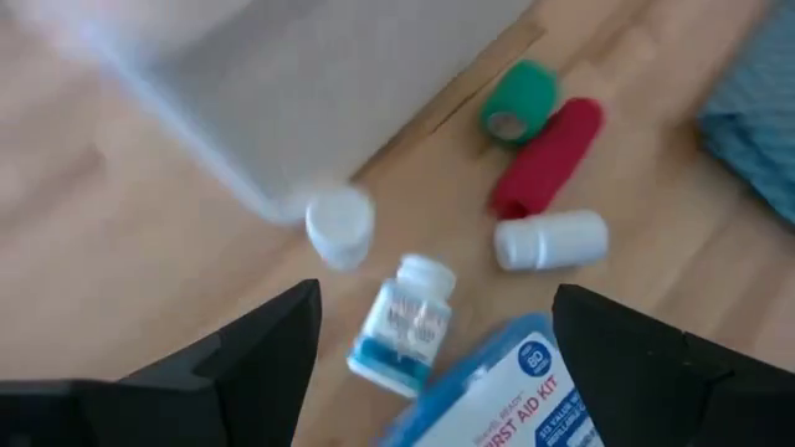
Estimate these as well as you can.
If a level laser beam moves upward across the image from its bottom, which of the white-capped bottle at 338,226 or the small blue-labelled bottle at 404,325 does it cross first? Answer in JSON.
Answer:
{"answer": "the small blue-labelled bottle"}
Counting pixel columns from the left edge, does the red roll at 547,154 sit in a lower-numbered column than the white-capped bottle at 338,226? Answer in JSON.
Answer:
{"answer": "no"}
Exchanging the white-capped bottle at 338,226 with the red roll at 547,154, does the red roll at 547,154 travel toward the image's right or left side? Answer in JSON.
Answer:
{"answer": "left"}
